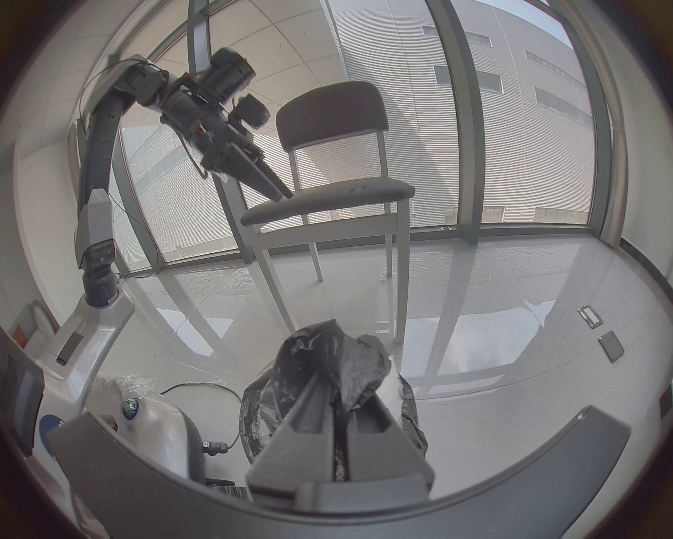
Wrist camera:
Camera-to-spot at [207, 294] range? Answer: The picture puts the spot at [207, 294] at a depth of 39.5 inches.
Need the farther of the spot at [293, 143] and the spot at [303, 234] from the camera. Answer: Ranking the spot at [293, 143] and the spot at [303, 234] by depth, the farther comes out as the spot at [293, 143].
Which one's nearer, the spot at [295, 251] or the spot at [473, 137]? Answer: In the depth comparison of the spot at [295, 251] and the spot at [473, 137], the closer one is the spot at [473, 137].
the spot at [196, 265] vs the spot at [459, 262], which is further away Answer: Depth comparison of the spot at [196, 265] and the spot at [459, 262]: the farther is the spot at [196, 265].
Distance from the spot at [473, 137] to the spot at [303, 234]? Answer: The 3D distance between the spot at [303, 234] and the spot at [473, 137] comes to 41.5 inches.
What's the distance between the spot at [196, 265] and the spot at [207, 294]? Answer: From the spot at [196, 265] to the spot at [207, 294] it is 26.2 inches.
